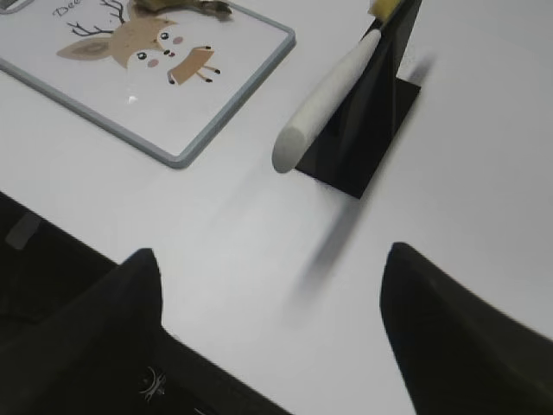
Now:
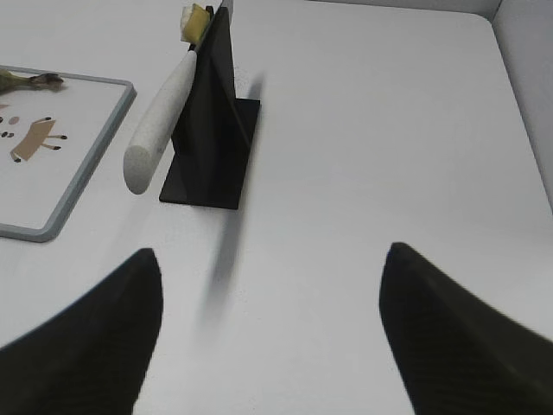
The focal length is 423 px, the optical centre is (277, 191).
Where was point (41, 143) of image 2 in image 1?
[196, 72]
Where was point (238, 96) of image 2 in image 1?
[398, 75]
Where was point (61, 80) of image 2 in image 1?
[230, 11]
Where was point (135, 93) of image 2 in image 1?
[294, 43]
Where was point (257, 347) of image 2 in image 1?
[337, 347]
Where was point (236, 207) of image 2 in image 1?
[359, 197]
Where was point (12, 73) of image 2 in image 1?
out of view
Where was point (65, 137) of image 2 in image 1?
[218, 72]
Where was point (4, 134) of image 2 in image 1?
[166, 52]
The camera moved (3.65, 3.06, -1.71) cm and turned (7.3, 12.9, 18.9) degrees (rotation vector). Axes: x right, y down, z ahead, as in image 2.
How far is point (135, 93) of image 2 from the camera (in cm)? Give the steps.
Same point in image 1: (294, 43)
Lens distortion: small
Without the rotation = (294, 43) rotated by (-7.3, -12.9, -18.9) degrees = (160, 115)
Shift in x = 160 − 135 = 25 px
Pixels from centre = 160 − 277 = -117 px
Depth = (focal length × move right − pixels from centre × move ahead) / shift = (423 × 3.65 − (-117) × (-1.71)) / 25 = (1543.95 − 200.07) / 25 = 1343.88 / 25 = 53.8 cm
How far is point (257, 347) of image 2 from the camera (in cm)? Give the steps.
Same point in image 1: (337, 347)
Lens distortion: small
Without the rotation = (337, 347) rotated by (-7.3, -12.9, -18.9) degrees = (302, 393)
Shift in y = 393 − 347 = 46 px
Pixels from centre = 393 − 191 = 202 px
Depth = (focal length × move down − pixels from centre × move ahead) / shift = (423 × 3.06 − 202 × (-1.71)) / 46 = (1294.38 − (-345.42)) / 46 = 1639.8 / 46 = 35.6 cm
